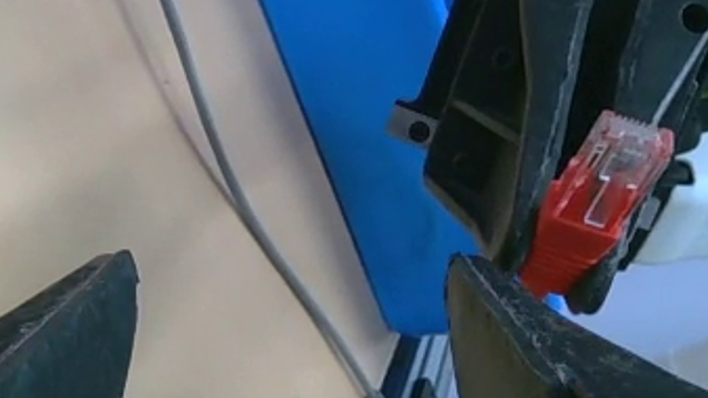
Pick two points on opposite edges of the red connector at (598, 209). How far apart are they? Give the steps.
True span ≈ 1.4 cm
Edges: (555, 183), (625, 226)
Span in pixels = √((625 - 555)² + (226 - 183)²) = 82 px
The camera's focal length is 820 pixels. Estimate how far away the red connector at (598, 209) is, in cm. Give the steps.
Distance = focal length × true span / span in pixels = 820 × 1.4 / 82 = 14.0 cm
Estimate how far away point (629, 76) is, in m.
0.184
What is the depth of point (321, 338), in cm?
53.2
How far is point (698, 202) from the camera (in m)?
0.340
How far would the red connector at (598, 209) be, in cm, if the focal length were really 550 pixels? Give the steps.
Distance = focal length × true span / span in pixels = 550 × 1.4 / 82 = 9.4 cm
